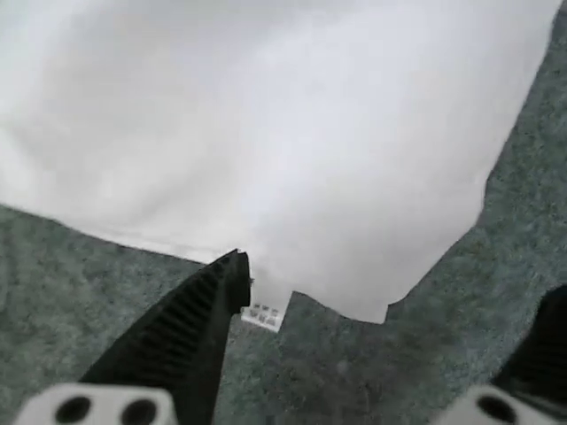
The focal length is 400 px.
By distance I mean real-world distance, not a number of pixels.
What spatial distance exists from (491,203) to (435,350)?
0.280 ft

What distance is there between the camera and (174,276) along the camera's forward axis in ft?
0.608

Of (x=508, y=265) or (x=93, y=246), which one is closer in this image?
(x=93, y=246)

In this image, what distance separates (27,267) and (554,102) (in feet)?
0.828

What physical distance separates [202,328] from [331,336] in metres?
0.127

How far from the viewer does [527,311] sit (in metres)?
0.224

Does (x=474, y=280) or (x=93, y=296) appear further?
(x=474, y=280)

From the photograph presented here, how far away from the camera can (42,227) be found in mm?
170

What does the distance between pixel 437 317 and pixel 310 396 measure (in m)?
0.080

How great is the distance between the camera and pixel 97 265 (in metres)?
0.179

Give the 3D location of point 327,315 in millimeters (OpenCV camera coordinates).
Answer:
(25, 56, 206)

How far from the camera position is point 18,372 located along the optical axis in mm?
186

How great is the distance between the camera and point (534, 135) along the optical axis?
0.195 m

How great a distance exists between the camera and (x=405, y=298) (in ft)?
0.688

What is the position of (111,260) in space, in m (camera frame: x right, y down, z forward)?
(-0.074, 0.024, 0.179)

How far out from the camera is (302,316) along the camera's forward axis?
0.204 metres

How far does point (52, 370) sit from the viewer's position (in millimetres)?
189

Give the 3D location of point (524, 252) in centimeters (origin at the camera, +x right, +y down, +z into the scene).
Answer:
(12.9, 2.4, 21.3)

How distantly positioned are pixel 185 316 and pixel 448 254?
153 mm

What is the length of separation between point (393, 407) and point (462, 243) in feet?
0.332

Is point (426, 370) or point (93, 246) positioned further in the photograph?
point (426, 370)
